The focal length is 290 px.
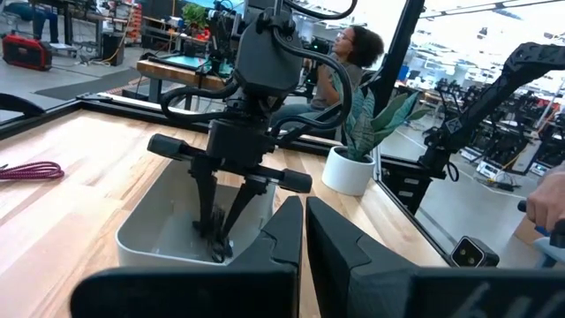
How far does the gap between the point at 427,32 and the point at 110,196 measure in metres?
4.604

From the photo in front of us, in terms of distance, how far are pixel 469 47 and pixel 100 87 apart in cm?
490.9

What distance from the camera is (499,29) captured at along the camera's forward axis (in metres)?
3.789

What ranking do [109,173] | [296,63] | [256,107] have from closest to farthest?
[296,63], [256,107], [109,173]

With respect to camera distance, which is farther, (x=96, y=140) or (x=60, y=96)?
(x=60, y=96)

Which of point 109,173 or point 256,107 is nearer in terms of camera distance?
point 256,107

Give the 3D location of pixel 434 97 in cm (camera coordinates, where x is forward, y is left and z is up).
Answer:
(423.6, -224.2, 94.5)

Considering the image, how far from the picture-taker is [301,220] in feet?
0.271

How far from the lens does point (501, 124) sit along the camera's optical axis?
3.842m

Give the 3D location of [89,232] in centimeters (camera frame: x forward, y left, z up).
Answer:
(32.6, 22.4, -8.3)

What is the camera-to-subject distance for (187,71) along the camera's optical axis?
1.659 metres

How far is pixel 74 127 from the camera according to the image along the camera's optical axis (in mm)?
577

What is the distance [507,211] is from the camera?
313.6 cm

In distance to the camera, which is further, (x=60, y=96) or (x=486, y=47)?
(x=486, y=47)

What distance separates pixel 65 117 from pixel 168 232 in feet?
1.524

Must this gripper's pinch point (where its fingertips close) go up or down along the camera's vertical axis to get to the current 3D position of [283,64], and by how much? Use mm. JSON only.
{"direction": "up", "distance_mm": 108}

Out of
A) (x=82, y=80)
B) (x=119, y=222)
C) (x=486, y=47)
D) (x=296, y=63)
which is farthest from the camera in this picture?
(x=486, y=47)

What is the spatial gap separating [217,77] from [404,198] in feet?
4.138

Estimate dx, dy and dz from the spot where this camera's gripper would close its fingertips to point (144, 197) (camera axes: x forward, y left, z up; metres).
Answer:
(0.167, 0.146, -0.016)

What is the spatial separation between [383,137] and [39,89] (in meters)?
3.693

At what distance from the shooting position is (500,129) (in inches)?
151.78

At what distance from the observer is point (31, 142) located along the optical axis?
483mm

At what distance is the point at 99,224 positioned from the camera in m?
0.341

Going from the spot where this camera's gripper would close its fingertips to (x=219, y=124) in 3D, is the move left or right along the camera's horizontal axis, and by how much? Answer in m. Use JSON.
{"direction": "left", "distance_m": 0.076}

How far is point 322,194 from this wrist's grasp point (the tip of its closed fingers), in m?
0.464

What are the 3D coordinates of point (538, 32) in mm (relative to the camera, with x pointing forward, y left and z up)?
(3688, -3304, 1676)

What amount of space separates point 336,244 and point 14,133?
64.5 cm
